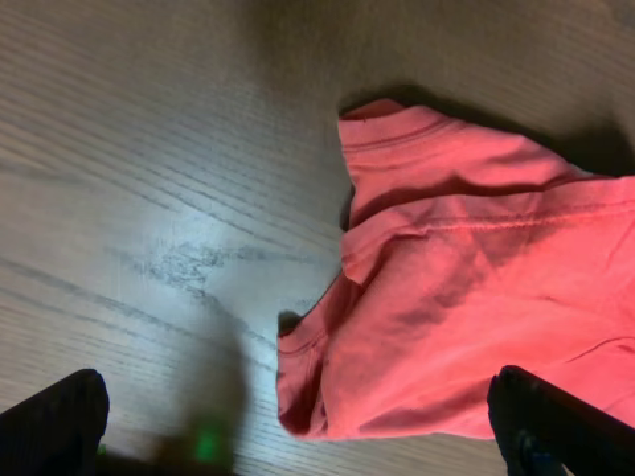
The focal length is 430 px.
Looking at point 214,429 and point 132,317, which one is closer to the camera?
point 132,317

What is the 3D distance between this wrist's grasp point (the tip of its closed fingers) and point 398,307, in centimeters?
16.6

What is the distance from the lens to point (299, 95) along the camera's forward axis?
0.235 metres

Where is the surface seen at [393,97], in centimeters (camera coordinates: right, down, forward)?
(4.2, -7.8, 23.9)

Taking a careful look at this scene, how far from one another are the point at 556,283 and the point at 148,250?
0.241 m

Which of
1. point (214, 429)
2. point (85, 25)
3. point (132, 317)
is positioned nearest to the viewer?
point (85, 25)

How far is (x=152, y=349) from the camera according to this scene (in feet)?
0.910

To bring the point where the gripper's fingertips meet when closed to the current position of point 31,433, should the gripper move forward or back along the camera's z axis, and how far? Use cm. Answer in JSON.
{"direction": "back", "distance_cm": 2.8}

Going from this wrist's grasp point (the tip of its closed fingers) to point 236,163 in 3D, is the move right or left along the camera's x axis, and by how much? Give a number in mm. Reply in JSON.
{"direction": "left", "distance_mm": 41}

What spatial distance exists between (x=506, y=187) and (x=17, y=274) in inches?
11.63

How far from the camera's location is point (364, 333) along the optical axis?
0.844 feet

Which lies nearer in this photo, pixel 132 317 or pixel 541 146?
pixel 541 146

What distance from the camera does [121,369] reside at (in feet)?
0.919

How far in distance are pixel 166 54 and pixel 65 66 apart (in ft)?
0.175

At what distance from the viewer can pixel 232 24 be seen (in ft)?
0.723

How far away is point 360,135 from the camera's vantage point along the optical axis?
24.2cm

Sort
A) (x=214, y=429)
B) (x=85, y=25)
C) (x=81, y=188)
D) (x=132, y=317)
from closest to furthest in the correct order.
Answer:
1. (x=85, y=25)
2. (x=81, y=188)
3. (x=132, y=317)
4. (x=214, y=429)

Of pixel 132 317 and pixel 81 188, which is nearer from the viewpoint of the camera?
pixel 81 188

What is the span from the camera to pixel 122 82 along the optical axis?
0.735 ft

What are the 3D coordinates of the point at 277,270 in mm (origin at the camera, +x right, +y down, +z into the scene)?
(-25, 20, 267)

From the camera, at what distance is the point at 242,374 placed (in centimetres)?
28.9

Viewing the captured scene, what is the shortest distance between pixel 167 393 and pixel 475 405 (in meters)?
0.209

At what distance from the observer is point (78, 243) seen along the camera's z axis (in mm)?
250

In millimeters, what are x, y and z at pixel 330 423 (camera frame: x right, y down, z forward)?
(8, 117, 269)

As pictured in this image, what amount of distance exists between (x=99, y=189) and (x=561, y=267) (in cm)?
26.8

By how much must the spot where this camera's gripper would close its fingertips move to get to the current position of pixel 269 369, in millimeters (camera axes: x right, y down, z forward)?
(-28, 55, 195)

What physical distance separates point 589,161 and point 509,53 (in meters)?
0.083
